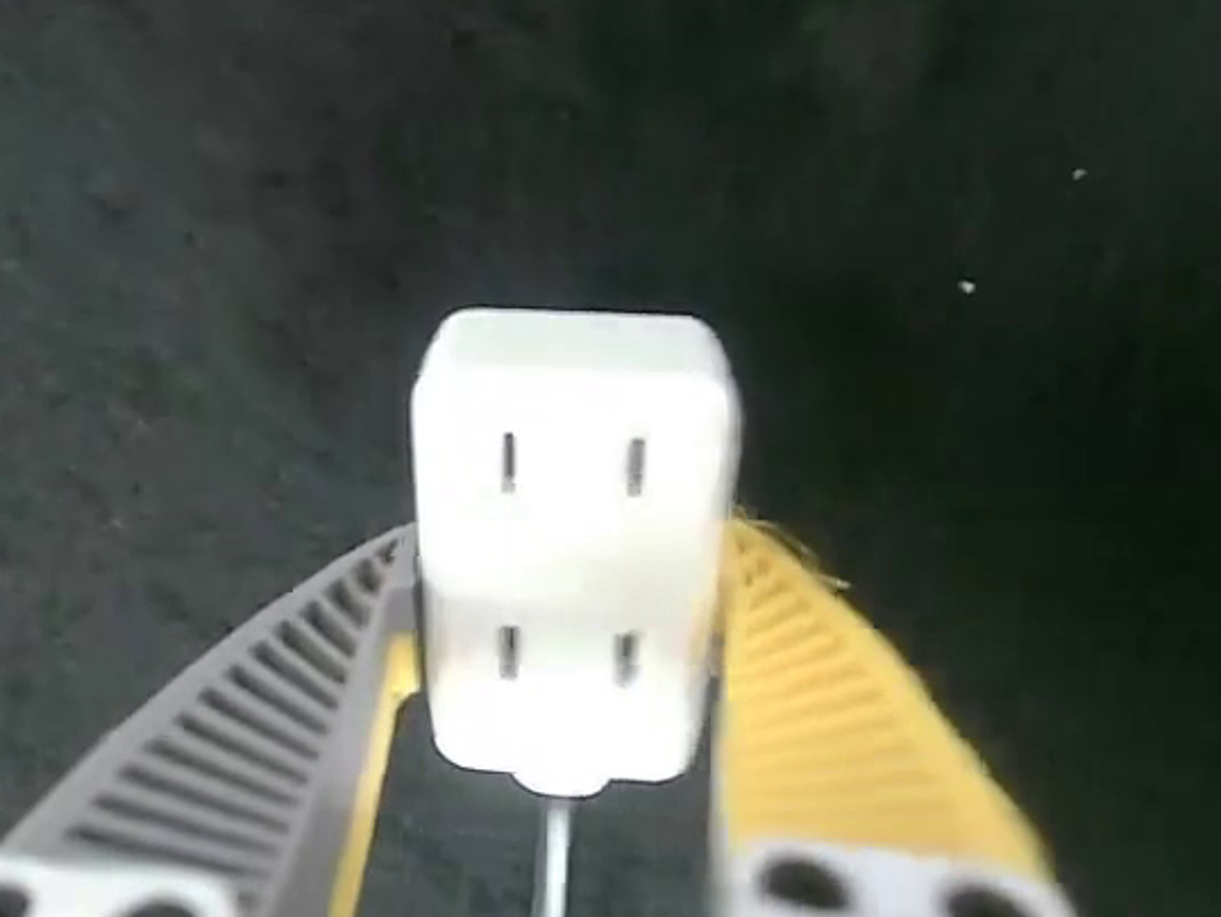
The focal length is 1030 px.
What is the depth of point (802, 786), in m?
0.085
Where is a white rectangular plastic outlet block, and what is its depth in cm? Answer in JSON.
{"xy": [579, 434], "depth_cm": 10.4}
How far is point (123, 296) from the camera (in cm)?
14.8
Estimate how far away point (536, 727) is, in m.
0.118
